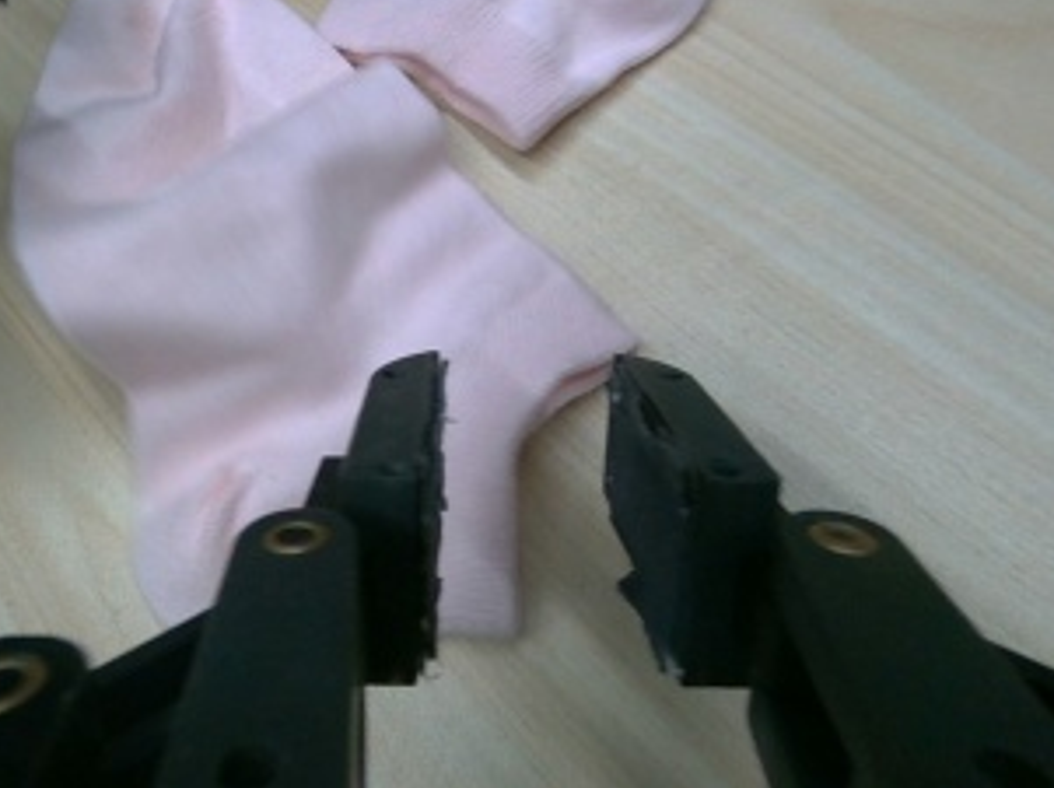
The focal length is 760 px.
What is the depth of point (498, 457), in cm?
13.2
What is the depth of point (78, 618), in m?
0.145
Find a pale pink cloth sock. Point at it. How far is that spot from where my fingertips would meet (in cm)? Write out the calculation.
Where the fingertips would meet: pixel (521, 415), depth ≈ 11.2 cm
Pale pink cloth sock: pixel (516, 29), depth ≈ 16.5 cm
Ahead = object depth − fingertip depth = 16.5 − 11.2 = 5.3 cm
Right of the fingertips ≈ 0.3 cm
Down from the fingertips ≈ -8.1 cm
Distance = √(ahead² + right² + down²) = √(5.3² + 0.3² + (-8.1)²) = 9.7 cm
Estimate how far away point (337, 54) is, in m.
0.173
